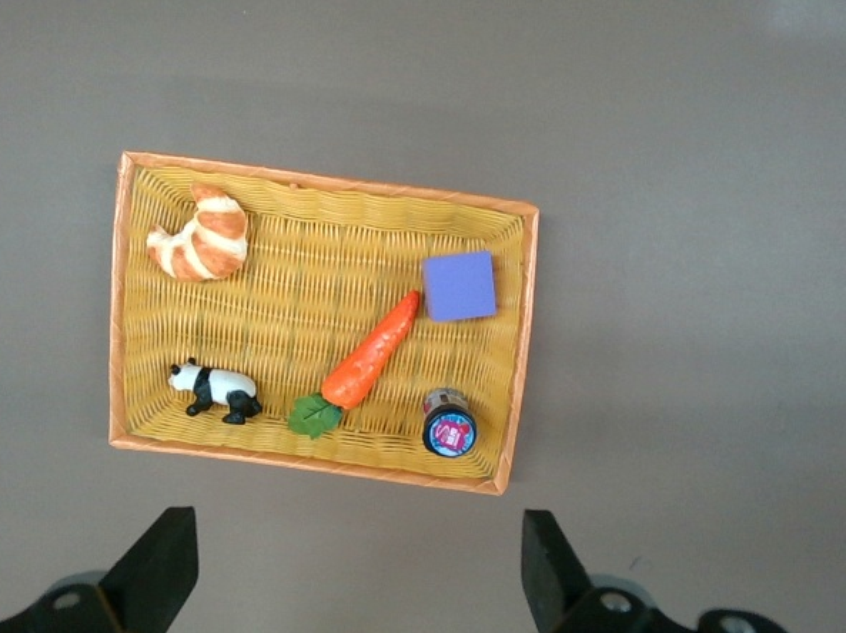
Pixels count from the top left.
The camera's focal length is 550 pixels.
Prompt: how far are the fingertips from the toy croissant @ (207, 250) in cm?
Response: 42.5 centimetres

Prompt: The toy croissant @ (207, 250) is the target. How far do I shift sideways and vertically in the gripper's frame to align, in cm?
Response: 16.9 centimetres to the left and 11.0 centimetres up

